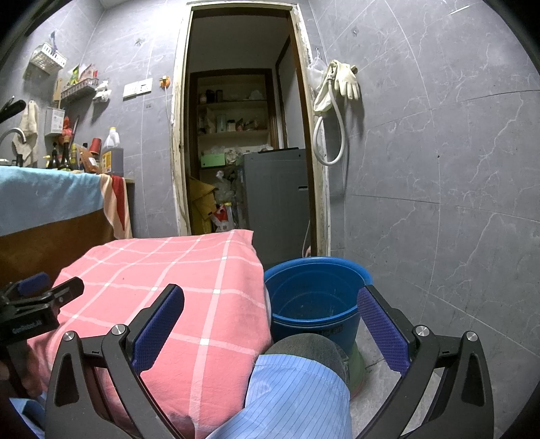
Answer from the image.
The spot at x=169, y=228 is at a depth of 91.7 cm.
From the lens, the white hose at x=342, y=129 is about 85.7 cm away.
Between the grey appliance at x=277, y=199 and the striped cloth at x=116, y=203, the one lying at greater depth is the grey appliance.
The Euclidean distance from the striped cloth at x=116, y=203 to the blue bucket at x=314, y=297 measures 78.4 cm.
